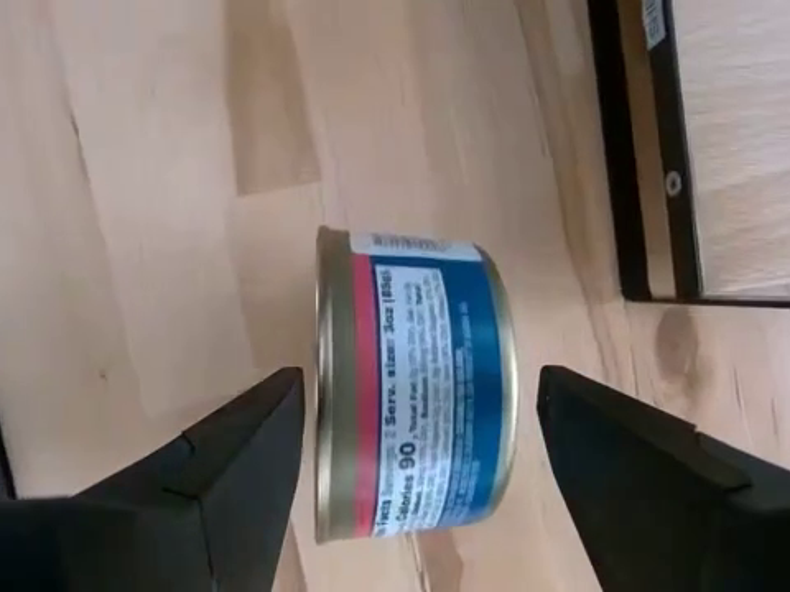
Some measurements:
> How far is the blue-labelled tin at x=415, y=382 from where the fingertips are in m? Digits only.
0.004
